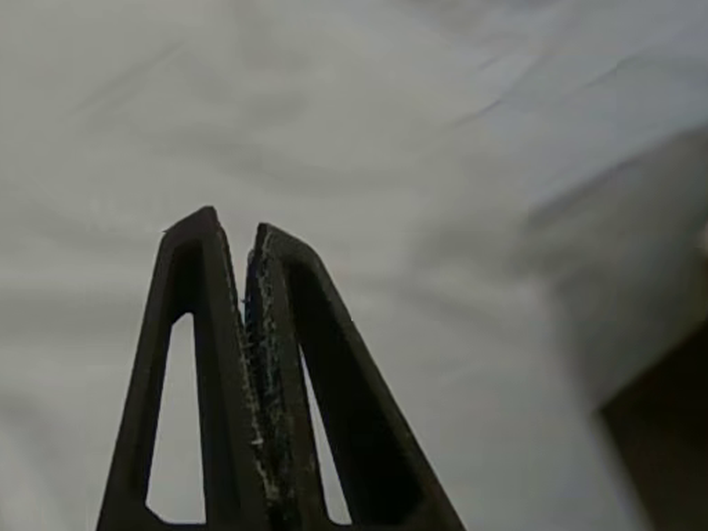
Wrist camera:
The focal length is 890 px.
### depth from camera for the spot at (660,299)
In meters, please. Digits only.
0.658

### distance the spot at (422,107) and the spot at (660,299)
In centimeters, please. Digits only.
21.0

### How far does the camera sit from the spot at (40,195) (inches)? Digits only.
19.3

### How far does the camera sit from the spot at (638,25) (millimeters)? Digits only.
637

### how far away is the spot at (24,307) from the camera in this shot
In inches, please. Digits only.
17.9

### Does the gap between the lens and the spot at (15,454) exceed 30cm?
yes

